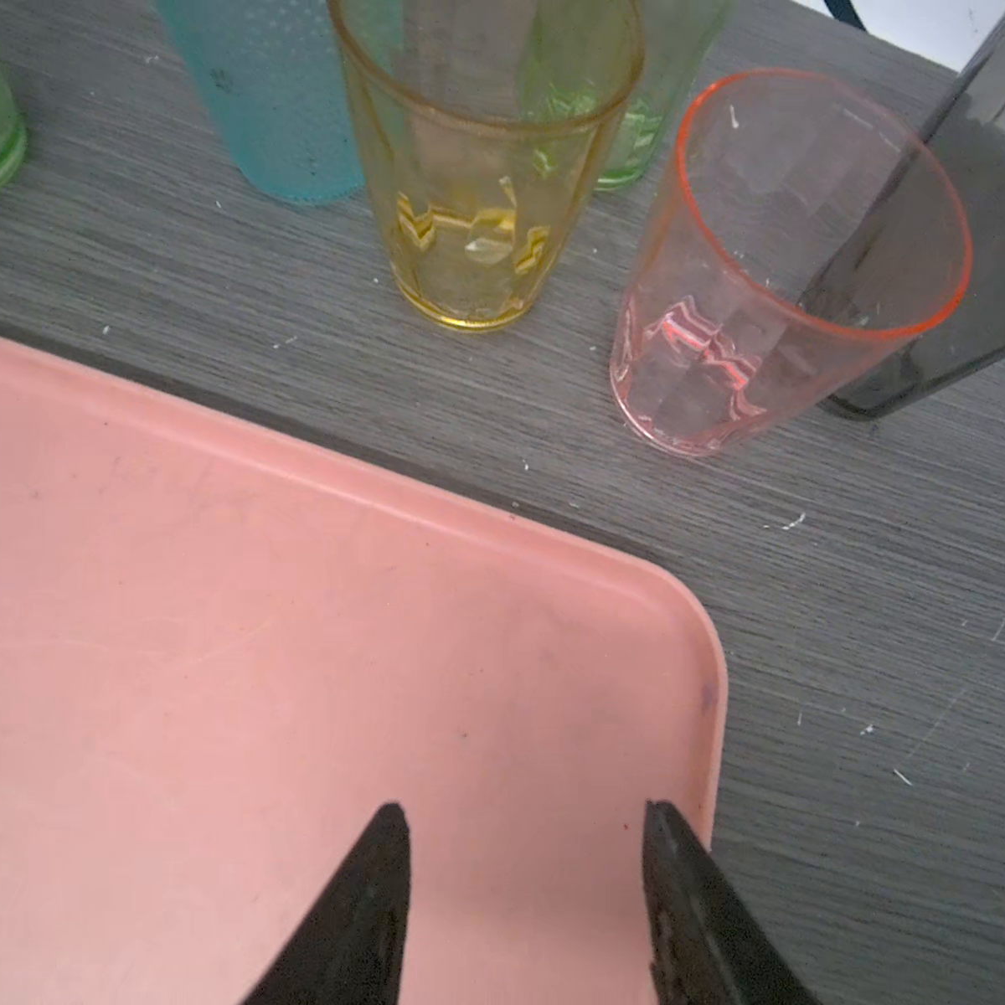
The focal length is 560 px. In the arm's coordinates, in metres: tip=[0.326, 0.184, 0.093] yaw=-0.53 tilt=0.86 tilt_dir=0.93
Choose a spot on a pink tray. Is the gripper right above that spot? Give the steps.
Pink tray: at (131, 636)
Going straight down, the gripper lands at: (493, 793)
Offset right in the image: about -0.107 m
Offset up in the image: about 0.040 m
Image right, in the arm's axes = (cos(yaw), sin(yaw)) = (cos(-0.53), sin(-0.53)) = (0.863, -0.506)
Image up, in the arm's axes = (-sin(yaw), cos(yaw)) = (0.506, 0.863)
Move = offset right * image right + offset up * image up = -0.107 * (0.863, -0.506) + 0.040 * (0.506, 0.863) = (-0.072, 0.089) m
New position = tip + move = (0.326, 0.184) + (-0.072, 0.089) = (0.254, 0.273) m
Distance to move = sqrt((-0.072)^2 + 0.089^2) = 0.114 m
Lined up (within 0.02 m)? 0.114 >= 0.02, so no
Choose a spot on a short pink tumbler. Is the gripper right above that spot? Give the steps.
Short pink tumbler: at (801, 172)
Going straight down, the gripper lands at: (493, 793)
Offset right in the image: about 0.089 m
Offset up in the image: about 0.170 m
Image right, in the arm's axes = (cos(yaw), sin(yaw)) = (cos(-0.53), sin(-0.53)) = (0.863, -0.506)
Image up, in the arm's axes = (-sin(yaw), cos(yaw)) = (0.506, 0.863)
Move = offset right * image right + offset up * image up = 0.089 * (0.863, -0.506) + 0.170 * (0.506, 0.863) = (0.163, 0.102) m
New position = tip + move = (0.326, 0.184) + (0.163, 0.102) = (0.489, 0.286) m
Distance to move = sqrt(0.163^2 + 0.102^2) = 0.192 m
Lined up (within 0.02 m)? 0.192 >= 0.02, so no
